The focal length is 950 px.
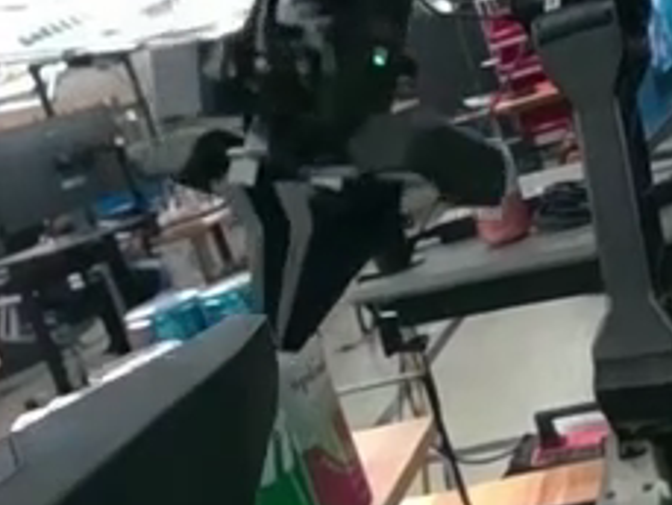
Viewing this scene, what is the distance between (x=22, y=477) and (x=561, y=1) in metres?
0.620

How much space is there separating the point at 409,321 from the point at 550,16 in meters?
0.574

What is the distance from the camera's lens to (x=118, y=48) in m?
4.885

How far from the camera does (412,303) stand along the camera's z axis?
114.2 cm

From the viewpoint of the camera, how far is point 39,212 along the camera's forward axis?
4036 millimetres

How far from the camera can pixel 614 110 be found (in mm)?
625

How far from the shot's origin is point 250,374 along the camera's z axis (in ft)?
0.332

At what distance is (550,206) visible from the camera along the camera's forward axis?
1.149 meters

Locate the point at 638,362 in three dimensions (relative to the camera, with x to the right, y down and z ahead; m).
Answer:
(0.205, 0.075, 0.626)

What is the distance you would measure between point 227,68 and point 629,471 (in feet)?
1.687

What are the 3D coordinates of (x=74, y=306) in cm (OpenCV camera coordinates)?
(-101.1, 20.9, 406.3)

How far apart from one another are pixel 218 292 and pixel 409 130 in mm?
299

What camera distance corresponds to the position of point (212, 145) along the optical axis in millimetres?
468

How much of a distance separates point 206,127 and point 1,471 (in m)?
0.403

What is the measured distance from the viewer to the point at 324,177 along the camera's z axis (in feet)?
1.380

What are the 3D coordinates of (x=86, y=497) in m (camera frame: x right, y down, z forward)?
(-0.017, 0.017, 0.073)

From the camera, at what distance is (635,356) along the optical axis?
627mm
